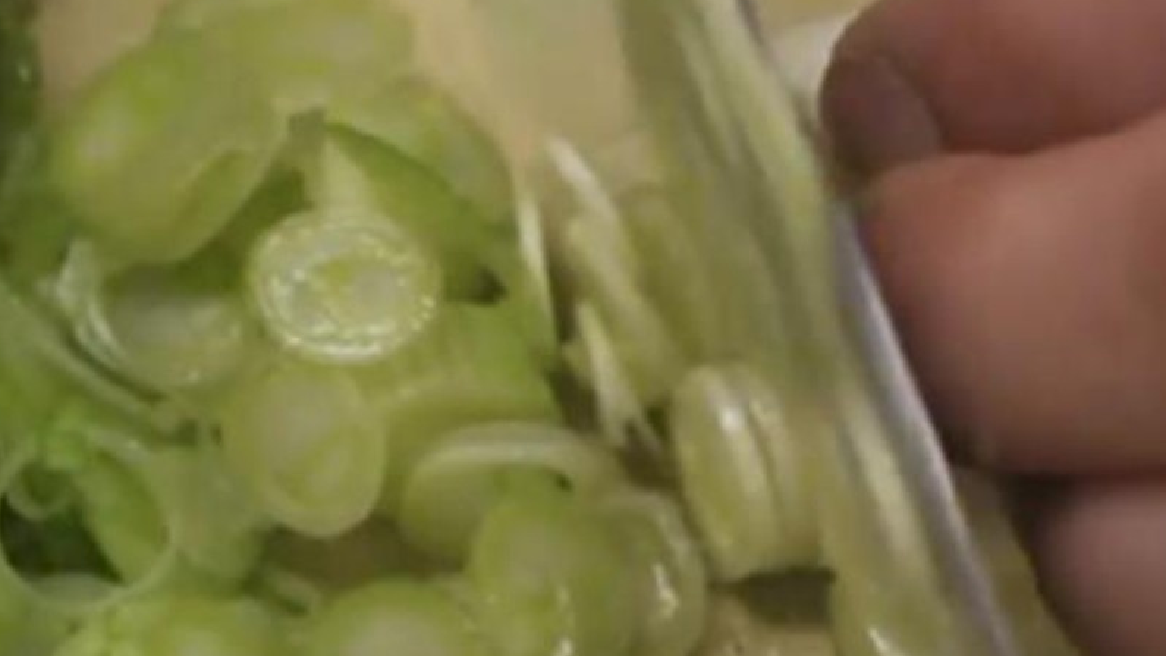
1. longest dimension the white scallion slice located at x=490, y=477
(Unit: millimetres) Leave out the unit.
12
